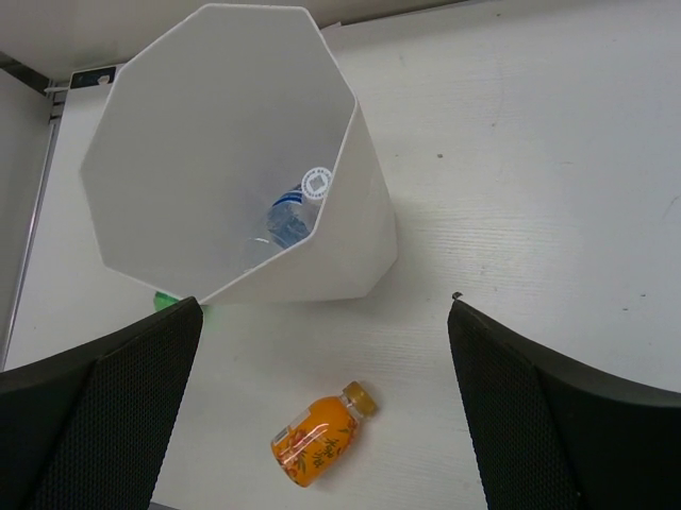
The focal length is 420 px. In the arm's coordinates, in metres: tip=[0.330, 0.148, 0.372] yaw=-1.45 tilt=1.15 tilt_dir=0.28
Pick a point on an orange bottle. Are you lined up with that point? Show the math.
Orange bottle: pixel (305, 448)
Spot straight below the gripper: (441, 346)
Error right in the image ≈ -0.138 m
Error up in the image ≈ -0.107 m
Image right, in the arm's axes = (cos(yaw), sin(yaw)) = (cos(-1.45), sin(-1.45)) = (0.121, -0.993)
Image up, in the arm's axes = (-sin(yaw), cos(yaw)) = (0.993, 0.121)
Move = error right × image right + error up × image up = -0.138 × (0.121, -0.993) + (-0.107) × (0.993, 0.121) = (-0.123, 0.124) m
Goal = tip + move = (0.330, 0.148) + (-0.123, 0.124) = (0.207, 0.272) m
Length of the move = √((-0.123)² + 0.124²) = 0.175 m
Lined up (within 0.02 m)? 0.175 ≥ 0.02, so no
